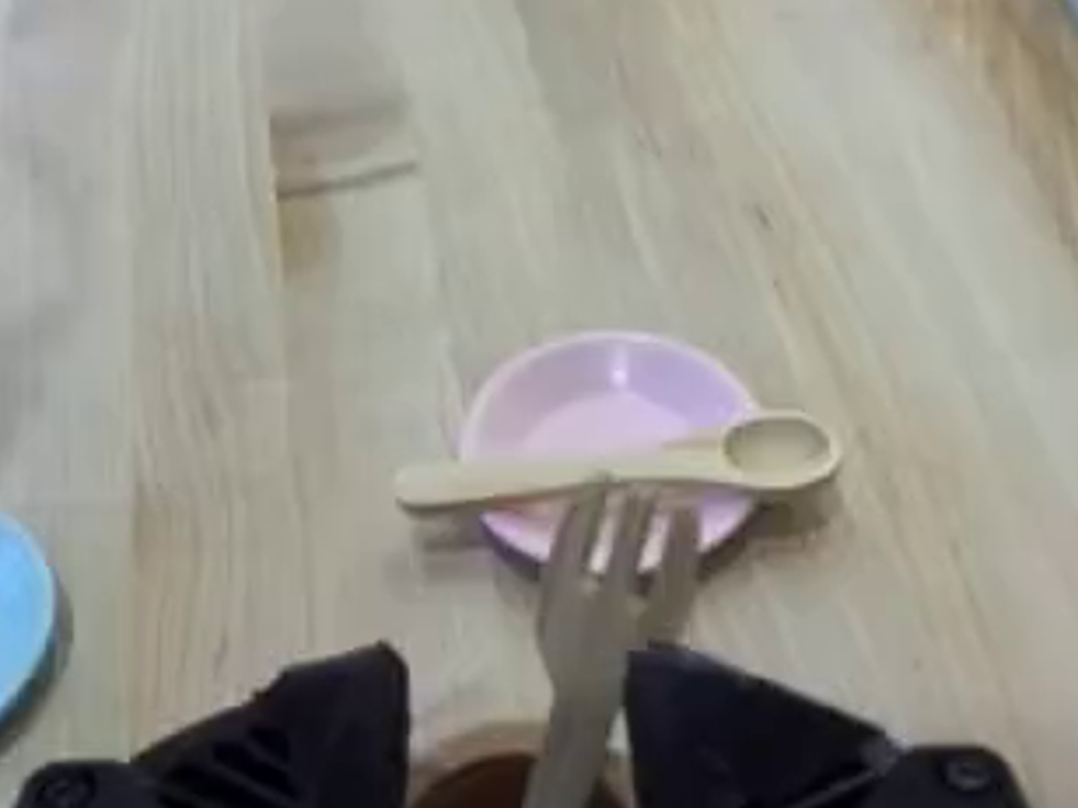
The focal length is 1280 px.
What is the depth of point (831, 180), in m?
0.394
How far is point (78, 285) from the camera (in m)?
0.389
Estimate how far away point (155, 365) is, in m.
0.369
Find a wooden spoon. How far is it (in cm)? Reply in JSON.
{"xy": [768, 456], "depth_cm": 31.7}
